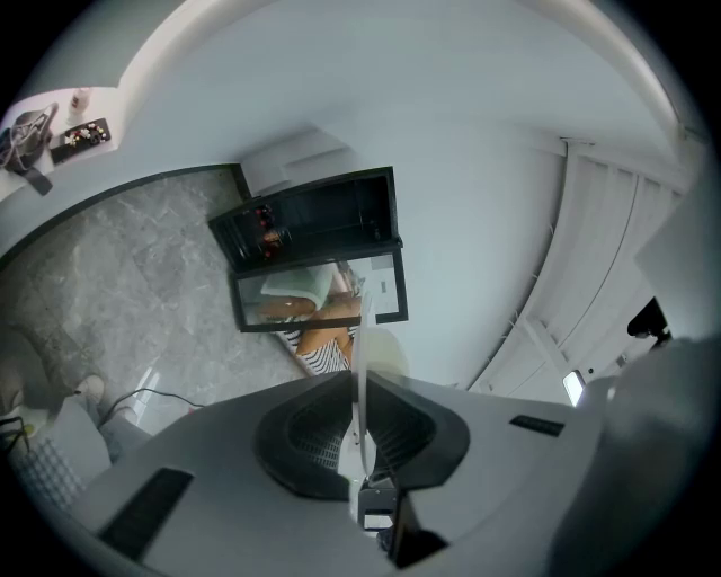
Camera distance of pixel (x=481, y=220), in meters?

1.146 m from the camera.

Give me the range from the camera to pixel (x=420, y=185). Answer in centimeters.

About 101.5 cm.

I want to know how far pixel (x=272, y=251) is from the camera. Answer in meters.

0.901 m or so.

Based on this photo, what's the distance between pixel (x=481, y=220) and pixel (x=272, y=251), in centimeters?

They're about 153.8 cm apart.

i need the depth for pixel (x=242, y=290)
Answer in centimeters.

Roughly 87.9 cm from the viewpoint.

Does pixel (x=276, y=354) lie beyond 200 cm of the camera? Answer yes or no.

no

